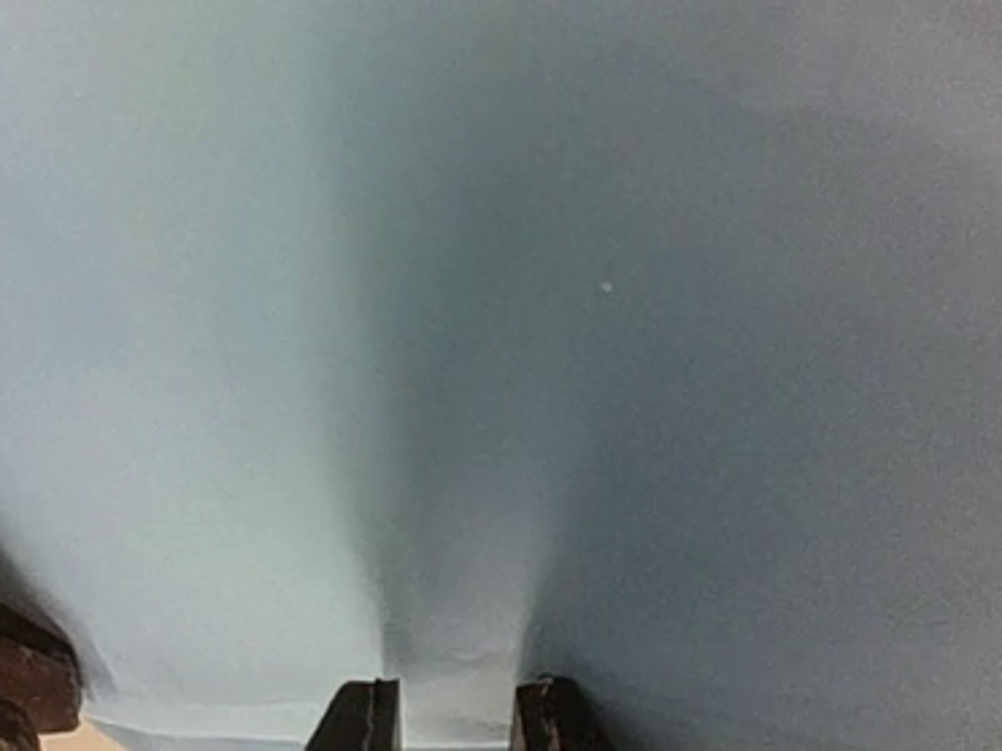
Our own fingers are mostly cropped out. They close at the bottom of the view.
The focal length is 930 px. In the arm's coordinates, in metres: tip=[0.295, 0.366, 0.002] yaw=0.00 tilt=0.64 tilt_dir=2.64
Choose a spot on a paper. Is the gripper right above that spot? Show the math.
Paper: at (555, 144)
Spot straight below the gripper: (483, 706)
Gap right in the image ≈ 0.008 m
Gap up in the image ≈ 0.062 m
Image right, in the arm's axes = (cos(yaw), sin(yaw)) = (cos(0.00), sin(0.00)) = (1.000, 0.000)
Image up, in the arm's axes = (-sin(yaw), cos(yaw)) = (0.000, 1.000)
Move = gap right × image right + gap up × image up = 0.008 × (1.000, 0.000) + 0.062 × (0.000, 1.000) = (0.008, 0.062) m
Goal = tip + move = (0.295, 0.366) + (0.008, 0.062) = (0.303, 0.428) m
Length of the move = √(0.008² + 0.062²) = 0.063 m
Lined up (within 0.02 m)? 0.063 ≥ 0.02, so no
